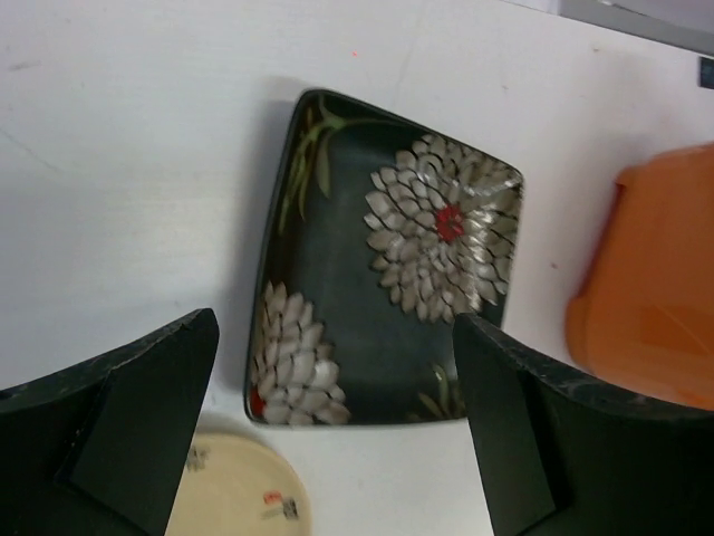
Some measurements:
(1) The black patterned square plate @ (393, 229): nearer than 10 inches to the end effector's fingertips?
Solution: Yes.
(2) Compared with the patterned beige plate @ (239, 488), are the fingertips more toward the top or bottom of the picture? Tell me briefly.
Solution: The fingertips are closer to the top edge than the patterned beige plate @ (239, 488).
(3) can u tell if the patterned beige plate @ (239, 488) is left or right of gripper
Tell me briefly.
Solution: My answer: left.
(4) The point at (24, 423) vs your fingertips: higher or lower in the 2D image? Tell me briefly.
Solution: In the 2D image, the point at (24, 423) appears lower than the fingertips.
